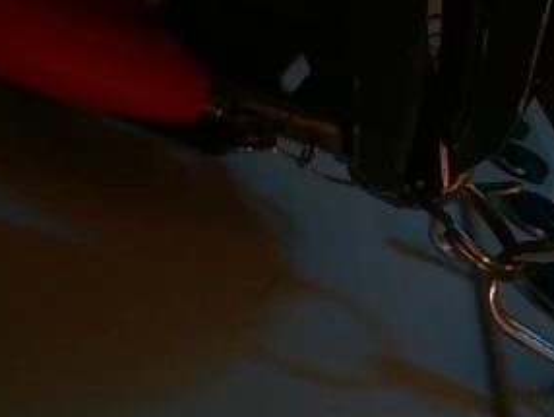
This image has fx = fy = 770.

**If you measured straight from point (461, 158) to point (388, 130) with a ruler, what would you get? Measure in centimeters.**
1 centimetre

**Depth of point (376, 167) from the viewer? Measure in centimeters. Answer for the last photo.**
9 centimetres

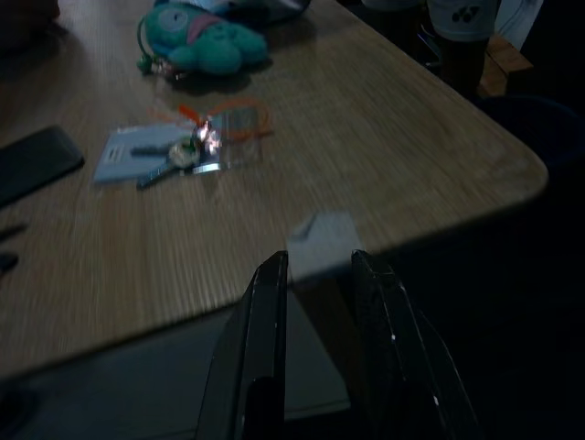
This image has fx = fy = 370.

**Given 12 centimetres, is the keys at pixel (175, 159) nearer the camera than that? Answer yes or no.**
no

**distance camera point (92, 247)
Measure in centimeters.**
18 centimetres

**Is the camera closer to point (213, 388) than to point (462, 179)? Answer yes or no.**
yes

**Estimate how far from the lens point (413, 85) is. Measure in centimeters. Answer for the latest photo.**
25 centimetres

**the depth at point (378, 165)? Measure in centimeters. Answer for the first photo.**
9 centimetres

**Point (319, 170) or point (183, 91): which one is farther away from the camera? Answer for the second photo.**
point (183, 91)

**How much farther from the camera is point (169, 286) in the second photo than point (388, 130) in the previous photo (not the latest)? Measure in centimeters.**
8 centimetres

